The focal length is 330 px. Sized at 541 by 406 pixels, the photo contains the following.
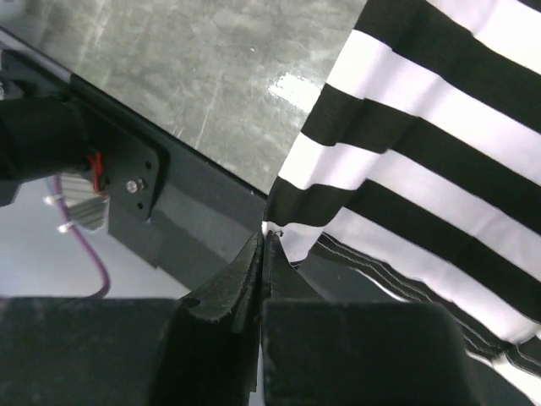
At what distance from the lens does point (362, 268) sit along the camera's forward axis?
210 millimetres

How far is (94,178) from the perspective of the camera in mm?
291

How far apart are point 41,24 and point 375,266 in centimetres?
32.7

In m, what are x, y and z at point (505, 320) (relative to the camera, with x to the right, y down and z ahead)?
(0.124, 0.065, 0.178)

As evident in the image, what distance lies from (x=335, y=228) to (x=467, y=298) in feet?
0.272

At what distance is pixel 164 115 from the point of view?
0.813 ft

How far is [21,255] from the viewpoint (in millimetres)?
430

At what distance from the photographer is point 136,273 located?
0.325m

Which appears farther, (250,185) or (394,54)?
(250,185)

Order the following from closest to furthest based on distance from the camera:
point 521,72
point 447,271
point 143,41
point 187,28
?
point 521,72, point 447,271, point 187,28, point 143,41

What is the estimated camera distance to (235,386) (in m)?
0.069

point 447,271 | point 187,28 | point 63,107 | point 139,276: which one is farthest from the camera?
point 139,276

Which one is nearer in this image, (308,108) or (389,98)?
(389,98)

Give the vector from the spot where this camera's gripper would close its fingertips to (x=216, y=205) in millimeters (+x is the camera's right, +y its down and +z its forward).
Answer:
(-40, -16, 101)

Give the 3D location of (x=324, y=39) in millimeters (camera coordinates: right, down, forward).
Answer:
(25, -87, 178)

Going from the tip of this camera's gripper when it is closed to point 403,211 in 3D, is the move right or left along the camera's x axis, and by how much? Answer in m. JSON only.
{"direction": "right", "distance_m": 0.076}

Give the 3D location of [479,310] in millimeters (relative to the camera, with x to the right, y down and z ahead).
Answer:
(112, 61, 183)

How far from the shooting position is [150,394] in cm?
3.0

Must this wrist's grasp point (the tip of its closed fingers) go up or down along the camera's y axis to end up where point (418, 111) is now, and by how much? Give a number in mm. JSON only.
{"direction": "up", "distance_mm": 63}

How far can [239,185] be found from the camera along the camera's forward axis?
23.5 cm

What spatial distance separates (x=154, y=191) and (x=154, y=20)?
124mm

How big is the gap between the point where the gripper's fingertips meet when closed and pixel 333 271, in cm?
8.8

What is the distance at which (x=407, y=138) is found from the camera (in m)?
0.173

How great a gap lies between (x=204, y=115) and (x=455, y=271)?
18.5 centimetres

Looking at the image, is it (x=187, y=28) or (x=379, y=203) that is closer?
(x=379, y=203)

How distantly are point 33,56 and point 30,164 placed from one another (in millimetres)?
121

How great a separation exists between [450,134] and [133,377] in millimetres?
174
